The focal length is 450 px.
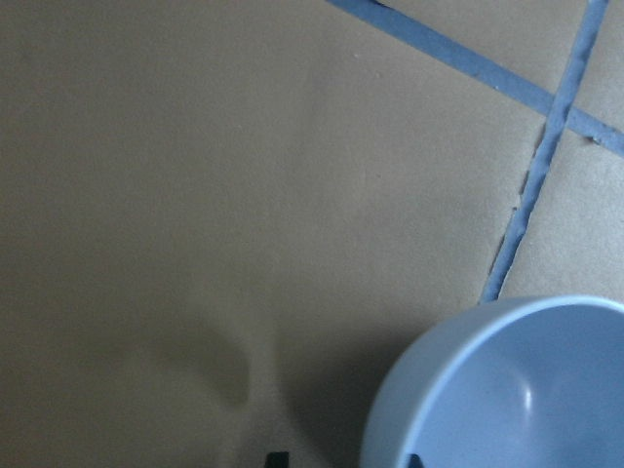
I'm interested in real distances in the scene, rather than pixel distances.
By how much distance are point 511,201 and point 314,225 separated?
3.50 inches

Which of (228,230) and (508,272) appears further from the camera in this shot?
(508,272)

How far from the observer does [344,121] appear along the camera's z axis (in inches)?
6.93

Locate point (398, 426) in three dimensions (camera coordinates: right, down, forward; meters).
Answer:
(0.027, 0.060, 0.142)

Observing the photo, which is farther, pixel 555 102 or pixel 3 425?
pixel 555 102

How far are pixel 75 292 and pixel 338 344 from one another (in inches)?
3.94

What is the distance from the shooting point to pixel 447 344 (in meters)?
0.147

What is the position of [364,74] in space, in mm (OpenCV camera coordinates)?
(20, -63, 176)

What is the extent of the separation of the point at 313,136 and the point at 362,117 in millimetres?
21

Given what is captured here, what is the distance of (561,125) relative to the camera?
0.200 meters

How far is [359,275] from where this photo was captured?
7.23 inches

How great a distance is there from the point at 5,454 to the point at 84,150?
0.362ft

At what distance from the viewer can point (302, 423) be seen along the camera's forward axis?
0.184 m

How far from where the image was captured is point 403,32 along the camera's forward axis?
7.01 inches

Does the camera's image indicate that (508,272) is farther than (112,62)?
Yes

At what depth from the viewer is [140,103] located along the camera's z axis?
0.517ft

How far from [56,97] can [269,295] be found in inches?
3.98

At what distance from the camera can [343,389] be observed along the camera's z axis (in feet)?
0.612

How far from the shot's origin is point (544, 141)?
0.652 feet

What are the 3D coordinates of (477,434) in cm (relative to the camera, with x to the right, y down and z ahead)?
(7.0, 8.4, 19.2)
